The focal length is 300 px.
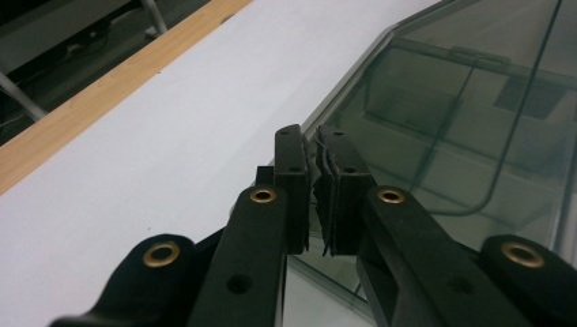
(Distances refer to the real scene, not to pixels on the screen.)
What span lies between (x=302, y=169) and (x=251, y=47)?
29.1 cm

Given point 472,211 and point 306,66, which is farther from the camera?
point 306,66

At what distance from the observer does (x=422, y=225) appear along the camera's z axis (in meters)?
0.064

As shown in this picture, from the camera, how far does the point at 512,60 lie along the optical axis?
27.5 centimetres

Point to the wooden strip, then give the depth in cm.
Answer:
(102, 89), 35.7 cm

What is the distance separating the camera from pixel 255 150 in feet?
0.794

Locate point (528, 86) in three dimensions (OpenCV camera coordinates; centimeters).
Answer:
(20.8, -6.6, 25.2)

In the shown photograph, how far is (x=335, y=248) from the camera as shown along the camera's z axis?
0.083 m

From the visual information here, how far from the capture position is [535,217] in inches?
7.13

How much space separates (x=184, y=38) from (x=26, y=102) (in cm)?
130.7

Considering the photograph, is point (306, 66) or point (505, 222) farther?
point (306, 66)

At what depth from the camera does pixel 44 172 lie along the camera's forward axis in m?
0.257

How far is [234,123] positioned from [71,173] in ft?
0.481

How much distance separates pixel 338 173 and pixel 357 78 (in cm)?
15.4

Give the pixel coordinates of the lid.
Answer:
[441, 123]

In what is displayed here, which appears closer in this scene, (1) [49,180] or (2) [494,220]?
(2) [494,220]

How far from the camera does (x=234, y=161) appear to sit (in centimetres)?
23.8

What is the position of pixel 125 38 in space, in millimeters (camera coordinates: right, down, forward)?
(-967, -743, 1754)

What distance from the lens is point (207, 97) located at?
0.291 metres
